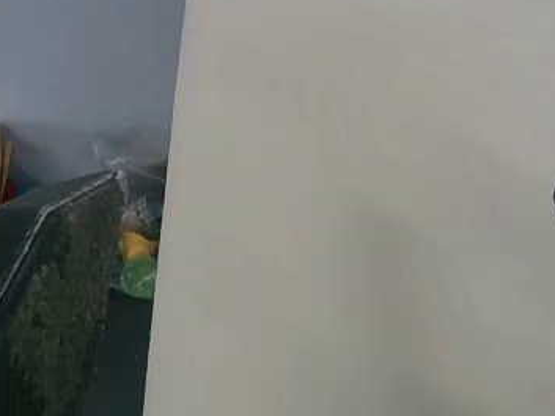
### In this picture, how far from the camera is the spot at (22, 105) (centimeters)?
87.8 centimeters.

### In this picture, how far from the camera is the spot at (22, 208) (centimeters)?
7.4 centimeters.

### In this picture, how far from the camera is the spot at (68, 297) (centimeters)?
7.5 centimeters.

